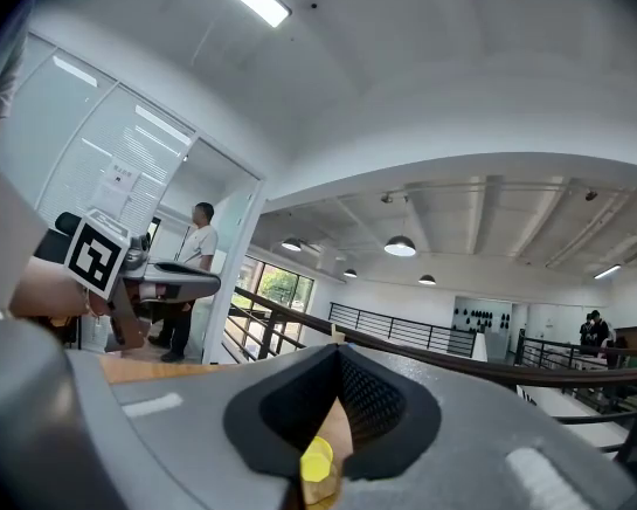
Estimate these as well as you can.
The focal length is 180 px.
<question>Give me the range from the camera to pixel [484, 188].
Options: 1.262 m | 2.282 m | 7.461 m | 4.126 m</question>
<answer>2.282 m</answer>
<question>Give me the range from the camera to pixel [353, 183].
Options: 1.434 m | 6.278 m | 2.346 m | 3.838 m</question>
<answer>1.434 m</answer>
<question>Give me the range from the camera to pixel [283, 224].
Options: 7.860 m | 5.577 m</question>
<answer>5.577 m</answer>
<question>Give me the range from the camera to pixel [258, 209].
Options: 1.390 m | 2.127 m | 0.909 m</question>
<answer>2.127 m</answer>
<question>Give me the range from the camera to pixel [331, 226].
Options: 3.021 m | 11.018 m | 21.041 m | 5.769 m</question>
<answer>5.769 m</answer>
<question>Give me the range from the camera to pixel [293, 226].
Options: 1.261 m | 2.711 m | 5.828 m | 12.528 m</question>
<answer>5.828 m</answer>
